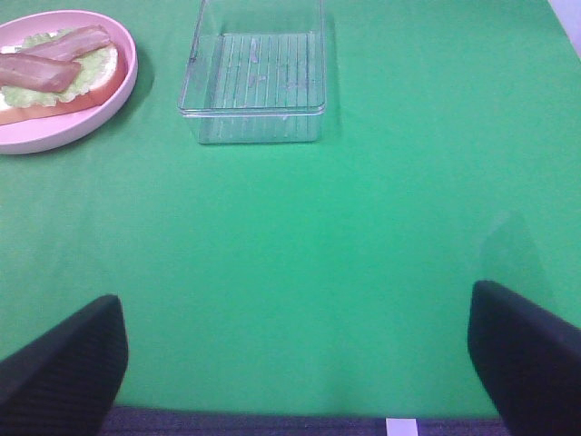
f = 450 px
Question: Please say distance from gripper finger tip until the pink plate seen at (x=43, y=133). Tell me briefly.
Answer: The distance from the fingertips to the pink plate seen at (x=43, y=133) is 0.420 metres.

